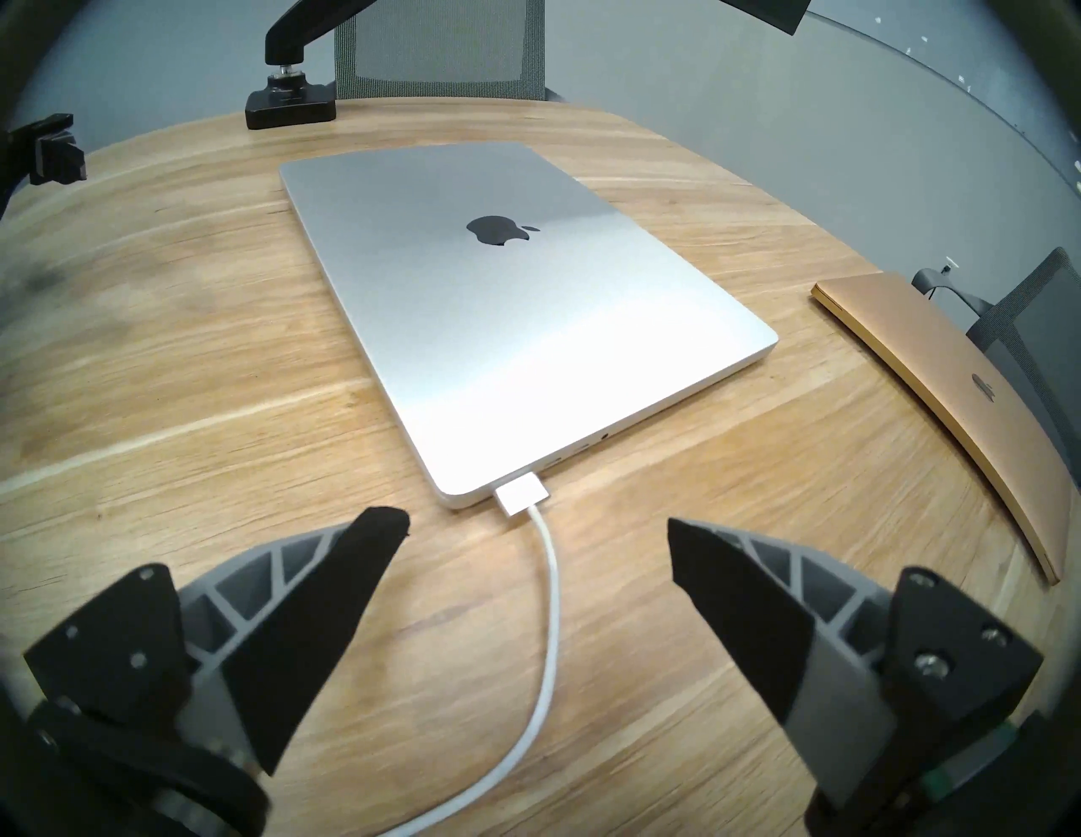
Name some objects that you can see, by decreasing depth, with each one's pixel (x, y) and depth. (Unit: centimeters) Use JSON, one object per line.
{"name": "gray mesh chair", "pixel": [490, 48], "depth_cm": 80.4}
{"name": "silver laptop", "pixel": [511, 321], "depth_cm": 20.4}
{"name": "white charging cable", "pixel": [524, 492], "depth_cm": 15.0}

